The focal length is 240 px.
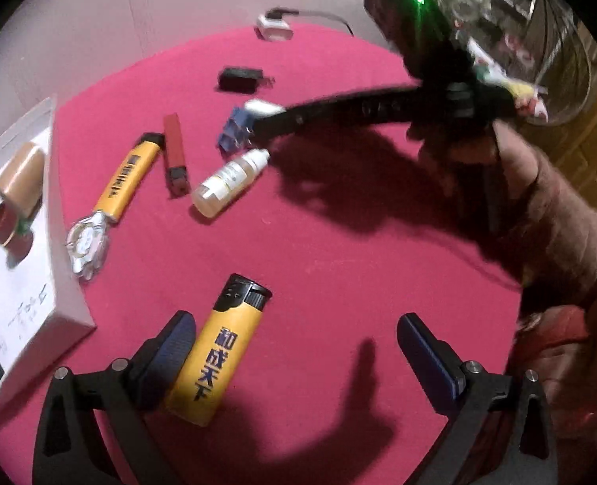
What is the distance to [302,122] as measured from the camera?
0.142 meters

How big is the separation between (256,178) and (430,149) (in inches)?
5.02

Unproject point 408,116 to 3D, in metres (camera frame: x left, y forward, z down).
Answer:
(-0.054, 0.100, -0.063)

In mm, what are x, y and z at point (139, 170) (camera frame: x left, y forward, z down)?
(111, 140, -52)

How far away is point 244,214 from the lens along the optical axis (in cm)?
15.0

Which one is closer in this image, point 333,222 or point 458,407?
point 458,407

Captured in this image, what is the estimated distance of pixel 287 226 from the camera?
15.1 cm

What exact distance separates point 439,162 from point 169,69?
337 millimetres

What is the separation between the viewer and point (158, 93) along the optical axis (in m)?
0.203

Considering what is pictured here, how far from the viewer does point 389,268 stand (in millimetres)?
150

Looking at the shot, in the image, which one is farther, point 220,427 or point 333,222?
point 333,222

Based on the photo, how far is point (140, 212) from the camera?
13.7cm

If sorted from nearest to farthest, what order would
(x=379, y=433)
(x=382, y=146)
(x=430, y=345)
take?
(x=430, y=345) < (x=379, y=433) < (x=382, y=146)

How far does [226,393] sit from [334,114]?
0.154m

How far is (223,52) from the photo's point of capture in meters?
0.272

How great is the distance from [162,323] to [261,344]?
0.179 ft

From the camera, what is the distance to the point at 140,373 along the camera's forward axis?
5.9cm
